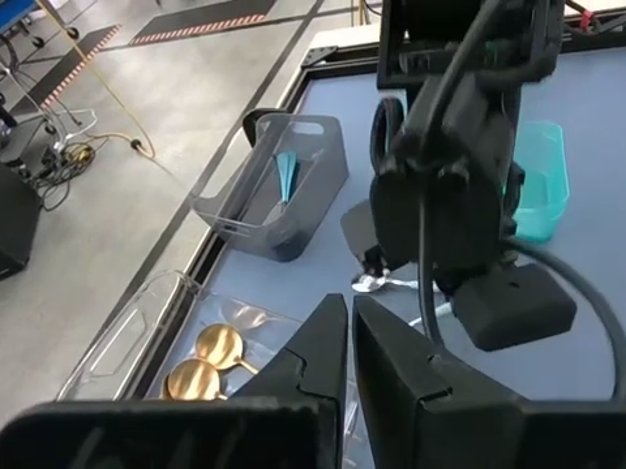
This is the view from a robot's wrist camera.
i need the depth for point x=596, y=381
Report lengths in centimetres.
34.6 centimetres
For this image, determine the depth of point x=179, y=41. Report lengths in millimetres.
3604 millimetres
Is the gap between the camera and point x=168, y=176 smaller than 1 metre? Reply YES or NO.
NO
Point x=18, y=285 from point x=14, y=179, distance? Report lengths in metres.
0.693 metres
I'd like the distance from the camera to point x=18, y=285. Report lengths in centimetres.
210.9 centimetres
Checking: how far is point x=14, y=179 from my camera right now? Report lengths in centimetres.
240.8 centimetres
